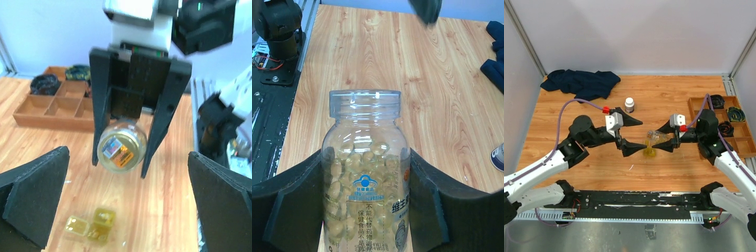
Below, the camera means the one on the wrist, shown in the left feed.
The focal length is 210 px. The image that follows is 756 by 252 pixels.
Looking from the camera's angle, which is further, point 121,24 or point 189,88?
point 189,88

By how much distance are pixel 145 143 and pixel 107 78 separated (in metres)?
0.076

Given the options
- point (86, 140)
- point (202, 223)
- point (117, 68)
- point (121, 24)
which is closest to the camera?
point (202, 223)

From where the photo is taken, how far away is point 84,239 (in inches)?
15.10

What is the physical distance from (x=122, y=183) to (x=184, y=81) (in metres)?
0.327

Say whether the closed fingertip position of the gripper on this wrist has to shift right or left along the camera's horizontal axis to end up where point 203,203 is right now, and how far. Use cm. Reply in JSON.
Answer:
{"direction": "right", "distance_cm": 4.3}

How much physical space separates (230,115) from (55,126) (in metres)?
0.440

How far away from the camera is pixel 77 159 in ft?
1.680

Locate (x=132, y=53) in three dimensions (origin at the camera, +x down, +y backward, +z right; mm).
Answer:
(-70, -199, 6)

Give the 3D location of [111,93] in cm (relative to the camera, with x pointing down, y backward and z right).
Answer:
(-3.7, -23.2, -1.7)

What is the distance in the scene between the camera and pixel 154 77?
213 millimetres

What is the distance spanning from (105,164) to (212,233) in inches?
4.20

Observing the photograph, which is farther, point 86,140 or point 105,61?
point 86,140

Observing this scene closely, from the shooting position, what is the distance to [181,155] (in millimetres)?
517

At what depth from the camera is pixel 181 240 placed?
379 mm

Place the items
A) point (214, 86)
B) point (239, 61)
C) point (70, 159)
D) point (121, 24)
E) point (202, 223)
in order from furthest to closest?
point (214, 86)
point (239, 61)
point (70, 159)
point (121, 24)
point (202, 223)

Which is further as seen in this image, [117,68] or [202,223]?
[117,68]

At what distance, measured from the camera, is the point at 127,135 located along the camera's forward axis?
18.1 centimetres

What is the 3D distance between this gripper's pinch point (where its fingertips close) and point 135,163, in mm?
38

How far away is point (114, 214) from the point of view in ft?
1.291

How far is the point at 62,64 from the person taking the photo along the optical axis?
0.803 metres

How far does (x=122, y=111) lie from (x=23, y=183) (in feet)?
0.596

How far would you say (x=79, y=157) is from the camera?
0.515 m

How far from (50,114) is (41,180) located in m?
0.512

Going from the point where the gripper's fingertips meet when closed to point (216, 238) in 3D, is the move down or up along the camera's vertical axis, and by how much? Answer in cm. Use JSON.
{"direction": "down", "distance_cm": 3.4}

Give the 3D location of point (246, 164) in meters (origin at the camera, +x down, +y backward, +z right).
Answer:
(0.093, -0.495, 0.296)

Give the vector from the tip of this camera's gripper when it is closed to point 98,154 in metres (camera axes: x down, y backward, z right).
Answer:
(0.006, -0.037, -0.025)
